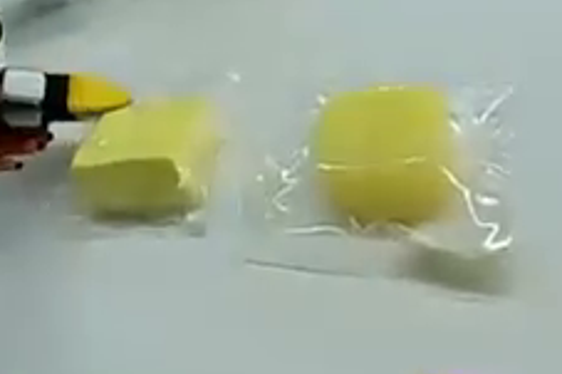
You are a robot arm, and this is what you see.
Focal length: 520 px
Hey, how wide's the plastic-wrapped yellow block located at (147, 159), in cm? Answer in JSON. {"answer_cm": 9.7}
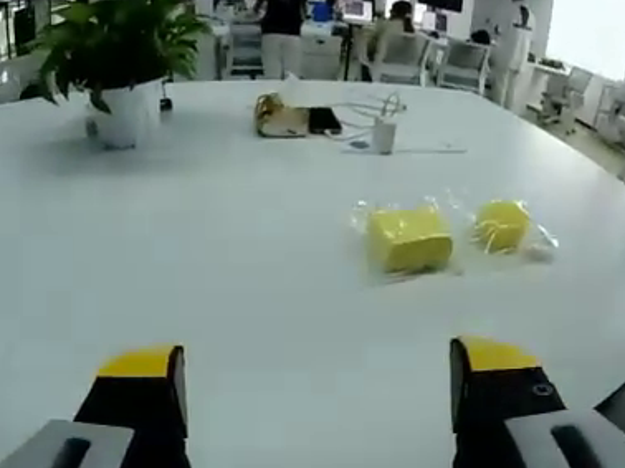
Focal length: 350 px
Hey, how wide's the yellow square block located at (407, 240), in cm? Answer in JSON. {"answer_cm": 9.8}
